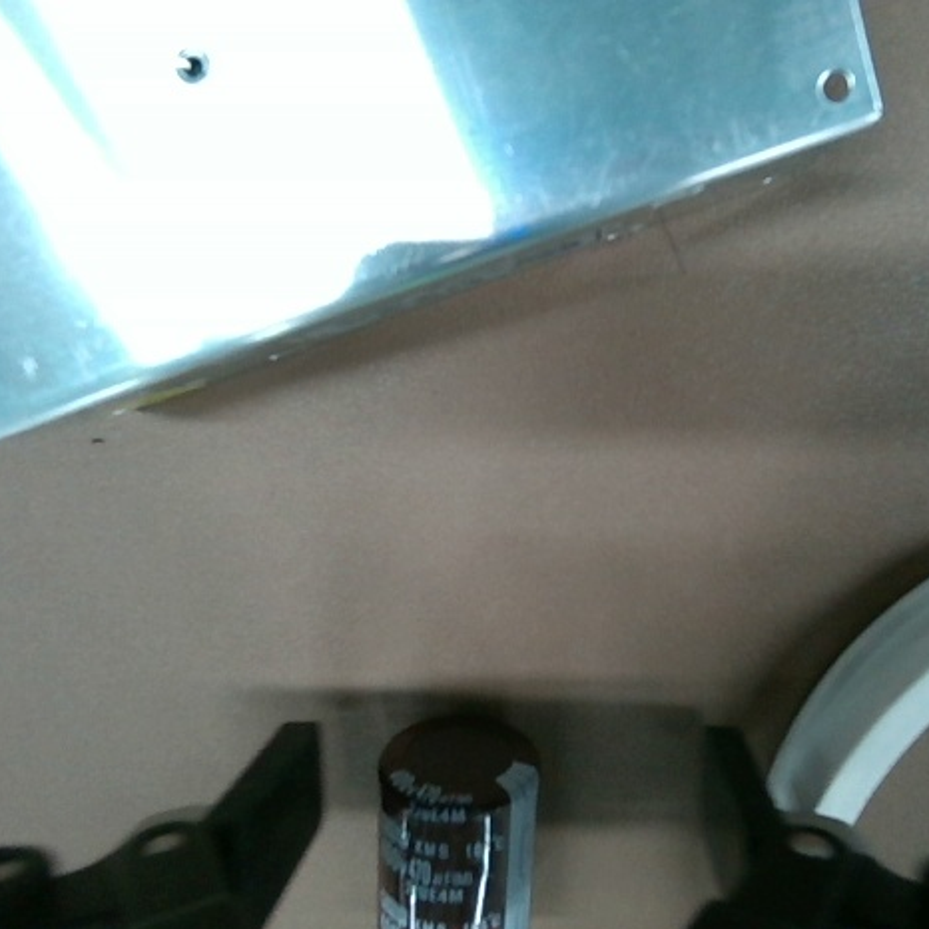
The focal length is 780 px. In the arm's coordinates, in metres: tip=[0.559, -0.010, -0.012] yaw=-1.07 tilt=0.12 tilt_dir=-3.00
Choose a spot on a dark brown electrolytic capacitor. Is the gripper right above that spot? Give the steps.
Dark brown electrolytic capacitor: pixel (457, 836)
Where the gripper would land: (510, 779)
Gap right in the image: about -0.006 m
Gap up in the image: about 0.008 m (measured parallel to the ground, though from here the point appears below the landing spot)
Image right, in the arm's axes = (cos(yaw), sin(yaw)) = (cos(-1.07), sin(-1.07)) = (0.480, -0.877)
Image up, in the arm's axes = (-sin(yaw), cos(yaw)) = (0.877, 0.480)
Move = gap right * image right + gap up * image up = -0.006 * (0.480, -0.877) + 0.008 * (0.877, 0.480) = (0.004, 0.009) m
Goal = tip + move = (0.559, -0.010) + (0.004, 0.009) = (0.563, -0.001) m
Distance to move = sqrt(0.004^2 + 0.009^2) = 0.010 m
Lined up (within 0.02 m)? 0.010 < 0.02, so yes
